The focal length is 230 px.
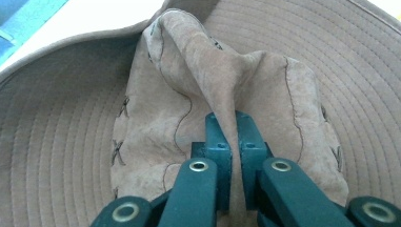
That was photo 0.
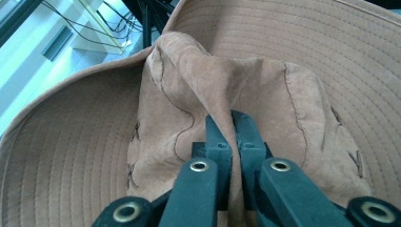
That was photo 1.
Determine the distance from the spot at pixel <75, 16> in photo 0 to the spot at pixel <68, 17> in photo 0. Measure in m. roughly 0.013m
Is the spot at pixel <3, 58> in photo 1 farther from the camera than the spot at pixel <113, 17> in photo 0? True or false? true
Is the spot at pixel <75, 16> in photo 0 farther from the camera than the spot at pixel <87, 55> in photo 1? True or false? false
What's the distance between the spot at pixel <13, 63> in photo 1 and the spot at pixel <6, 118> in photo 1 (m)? roughly 0.282m
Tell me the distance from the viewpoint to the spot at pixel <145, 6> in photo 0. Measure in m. roughly 0.344m
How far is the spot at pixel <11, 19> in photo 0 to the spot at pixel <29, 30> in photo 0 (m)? roughly 0.147m
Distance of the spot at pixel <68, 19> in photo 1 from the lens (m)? roughly 1.258m
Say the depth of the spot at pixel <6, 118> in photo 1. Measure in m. roughly 1.166m
